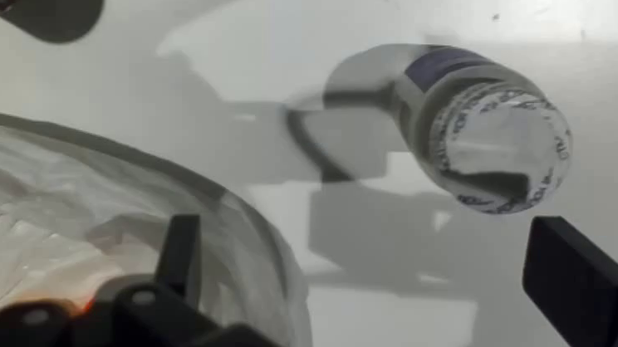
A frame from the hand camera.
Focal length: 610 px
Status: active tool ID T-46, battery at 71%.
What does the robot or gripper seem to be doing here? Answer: It seems to be reaching toward items on a white surface, perhaps to pick up the bottle and put it in the lined bin.
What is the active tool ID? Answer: The active tool ID is T-46.
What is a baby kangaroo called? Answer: A joey
depth of the surface at (x=434, y=266)
Round it. Answer in a sentence. Answer: The distance between the lens and the surface at (x=434, y=266) is 12 inches.
Work out how far the surface at (x=305, y=260) is from the camera's viewpoint. Round it. Answer in a sentence. Answer: The surface at (x=305, y=260) is at a depth of 12 inches.
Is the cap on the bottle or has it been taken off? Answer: The cap is on
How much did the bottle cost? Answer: I can't tell the bottle's price from the photo.
